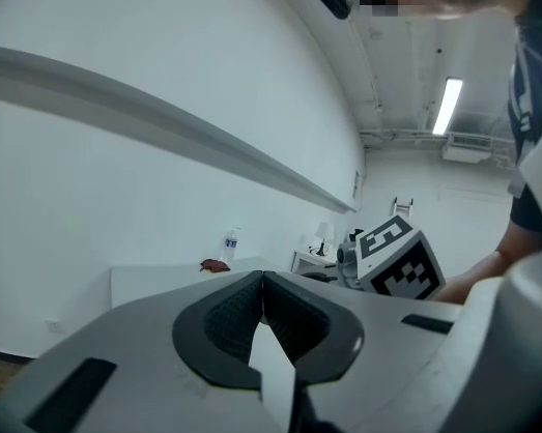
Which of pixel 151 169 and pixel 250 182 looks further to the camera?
pixel 250 182

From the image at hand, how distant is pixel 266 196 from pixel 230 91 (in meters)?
0.69

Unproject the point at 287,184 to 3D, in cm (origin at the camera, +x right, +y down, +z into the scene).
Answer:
(13.7, -25.6, 125.5)

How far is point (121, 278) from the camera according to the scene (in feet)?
1.43

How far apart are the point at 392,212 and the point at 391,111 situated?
190.6 cm

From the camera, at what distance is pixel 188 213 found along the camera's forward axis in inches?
27.26

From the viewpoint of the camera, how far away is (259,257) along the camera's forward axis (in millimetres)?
1154

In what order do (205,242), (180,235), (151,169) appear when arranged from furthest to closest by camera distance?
(205,242)
(180,235)
(151,169)

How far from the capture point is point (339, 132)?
165.8 centimetres

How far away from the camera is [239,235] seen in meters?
0.98

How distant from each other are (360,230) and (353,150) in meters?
1.45

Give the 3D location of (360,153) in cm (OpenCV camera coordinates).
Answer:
(173.3, -115.8, 266.4)

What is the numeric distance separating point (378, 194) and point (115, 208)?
12.611 feet

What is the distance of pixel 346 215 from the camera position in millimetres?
2910

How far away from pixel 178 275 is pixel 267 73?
45.83 inches

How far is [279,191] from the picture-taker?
1186 mm

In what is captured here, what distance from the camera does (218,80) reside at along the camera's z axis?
19.22 inches

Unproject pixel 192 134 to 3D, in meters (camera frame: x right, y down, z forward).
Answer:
(-0.361, -0.376, 0.604)

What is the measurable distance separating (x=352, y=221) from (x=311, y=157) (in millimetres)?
2491

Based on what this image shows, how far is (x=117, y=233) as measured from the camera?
464 mm

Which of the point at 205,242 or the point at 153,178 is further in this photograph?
the point at 205,242

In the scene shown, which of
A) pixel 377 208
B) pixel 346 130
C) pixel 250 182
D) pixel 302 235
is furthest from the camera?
pixel 377 208

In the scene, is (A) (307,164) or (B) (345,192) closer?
(A) (307,164)
